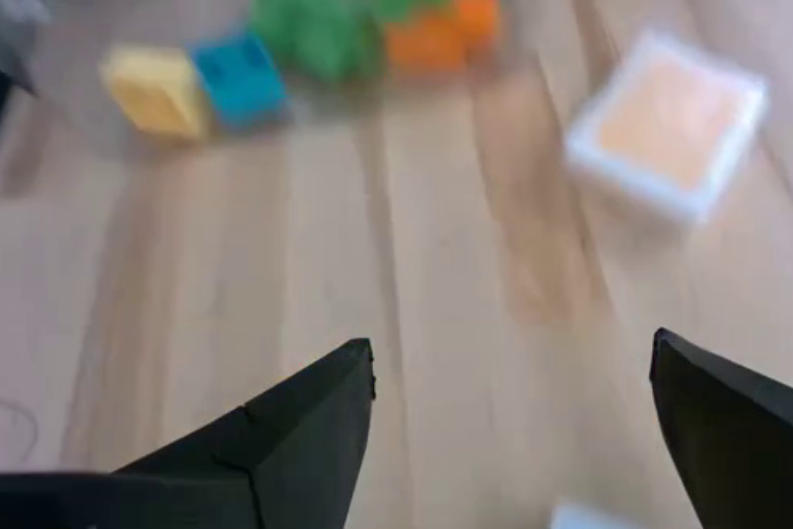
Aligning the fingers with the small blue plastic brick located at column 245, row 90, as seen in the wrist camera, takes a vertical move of fifty-three millimetres up.
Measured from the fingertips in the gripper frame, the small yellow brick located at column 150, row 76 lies one hundred forty-seven millimetres to the left, fifty-nine millimetres up and one hundred thirty-six millimetres forward.
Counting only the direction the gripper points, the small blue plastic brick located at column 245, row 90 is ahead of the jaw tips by one hundred fifty-three millimetres.
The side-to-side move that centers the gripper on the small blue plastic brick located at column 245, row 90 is one hundred fifteen millimetres to the left.
